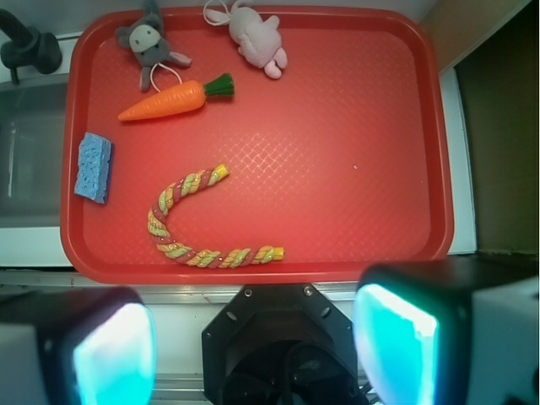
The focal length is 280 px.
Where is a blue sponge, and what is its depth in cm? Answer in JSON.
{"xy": [93, 167], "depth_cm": 28.1}
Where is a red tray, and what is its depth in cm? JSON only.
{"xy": [338, 126], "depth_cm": 30.3}
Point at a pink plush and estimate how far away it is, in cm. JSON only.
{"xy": [258, 38], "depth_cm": 28.8}
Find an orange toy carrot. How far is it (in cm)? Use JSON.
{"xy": [165, 99], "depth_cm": 28.6}
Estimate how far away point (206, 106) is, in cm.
30.4
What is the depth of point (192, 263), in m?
0.277
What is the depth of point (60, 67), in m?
0.312
